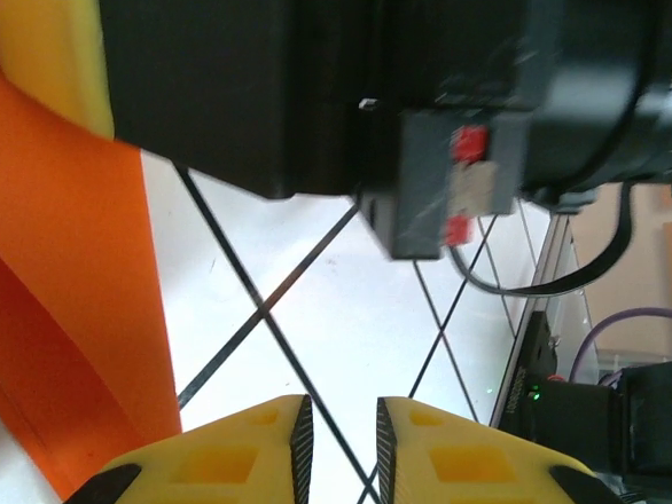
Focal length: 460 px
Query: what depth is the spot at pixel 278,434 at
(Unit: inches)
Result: 2.9 inches
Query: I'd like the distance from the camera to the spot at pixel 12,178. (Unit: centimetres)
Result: 10.1 centimetres
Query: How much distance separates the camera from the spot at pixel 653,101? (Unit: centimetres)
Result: 9.0 centimetres
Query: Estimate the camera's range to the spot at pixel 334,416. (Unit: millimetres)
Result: 185 millimetres
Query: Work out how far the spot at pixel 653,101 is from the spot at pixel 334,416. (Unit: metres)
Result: 0.150 metres
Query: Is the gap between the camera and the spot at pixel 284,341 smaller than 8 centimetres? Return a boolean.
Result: false
